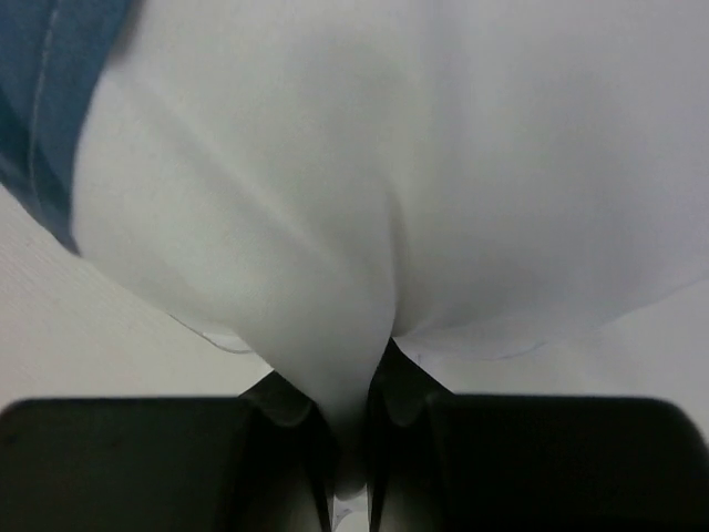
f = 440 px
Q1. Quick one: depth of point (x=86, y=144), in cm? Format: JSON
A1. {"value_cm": 23.6}

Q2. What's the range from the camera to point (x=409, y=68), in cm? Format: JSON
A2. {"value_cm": 20.3}

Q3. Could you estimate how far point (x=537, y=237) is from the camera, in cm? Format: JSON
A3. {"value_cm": 22.8}

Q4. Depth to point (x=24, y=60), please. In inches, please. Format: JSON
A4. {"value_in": 8.9}

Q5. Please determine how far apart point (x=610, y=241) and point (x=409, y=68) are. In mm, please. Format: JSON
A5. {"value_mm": 143}

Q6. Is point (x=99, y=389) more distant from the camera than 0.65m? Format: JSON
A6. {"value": false}

